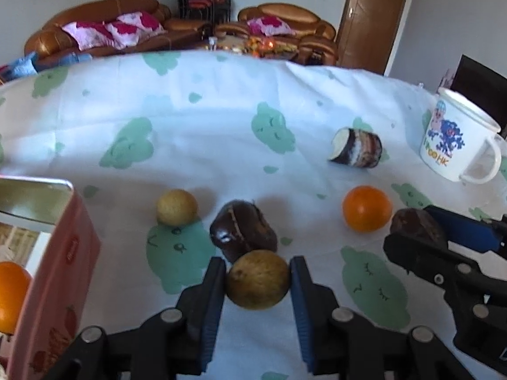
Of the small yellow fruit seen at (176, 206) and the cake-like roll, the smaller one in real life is the small yellow fruit.
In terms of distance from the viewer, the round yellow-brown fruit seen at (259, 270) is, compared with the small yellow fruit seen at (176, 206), closer.
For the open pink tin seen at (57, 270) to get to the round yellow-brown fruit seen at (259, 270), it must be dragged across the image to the right.
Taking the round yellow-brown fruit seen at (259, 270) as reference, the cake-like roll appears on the right side in the photo.
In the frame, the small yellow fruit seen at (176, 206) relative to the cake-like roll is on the left.
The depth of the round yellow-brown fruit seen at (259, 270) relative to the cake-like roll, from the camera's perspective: closer.
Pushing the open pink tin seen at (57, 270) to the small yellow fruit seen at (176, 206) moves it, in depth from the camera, farther
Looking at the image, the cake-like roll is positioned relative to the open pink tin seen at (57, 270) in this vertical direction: up.
